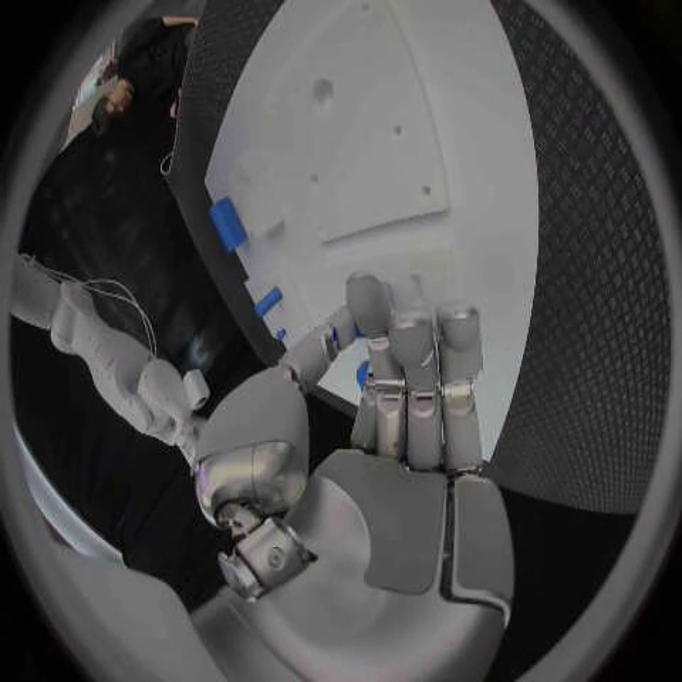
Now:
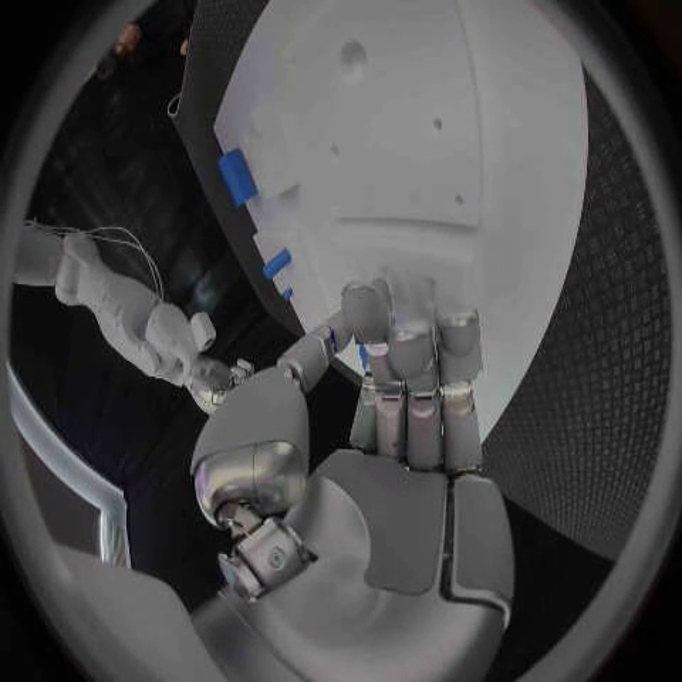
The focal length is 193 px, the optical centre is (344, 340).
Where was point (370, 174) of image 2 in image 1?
[347, 191]
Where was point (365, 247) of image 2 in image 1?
[351, 263]
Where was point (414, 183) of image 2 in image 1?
[386, 188]
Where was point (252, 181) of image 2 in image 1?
[241, 226]
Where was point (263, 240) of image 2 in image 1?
[254, 284]
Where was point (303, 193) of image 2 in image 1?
[289, 227]
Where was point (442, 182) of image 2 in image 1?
[409, 179]
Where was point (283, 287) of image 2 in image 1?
[275, 328]
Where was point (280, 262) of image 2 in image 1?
[271, 300]
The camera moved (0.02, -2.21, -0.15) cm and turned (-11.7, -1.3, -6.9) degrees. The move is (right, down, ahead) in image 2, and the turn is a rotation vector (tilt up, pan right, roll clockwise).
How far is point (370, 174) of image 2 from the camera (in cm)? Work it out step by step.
In image 1: (347, 191)
Lens distortion: too large to triangulate
Depth by eye ≈ 10.0 cm
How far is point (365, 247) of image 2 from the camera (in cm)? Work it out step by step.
In image 1: (351, 263)
Lens distortion: too large to triangulate
Depth by eye ≈ 14.0 cm
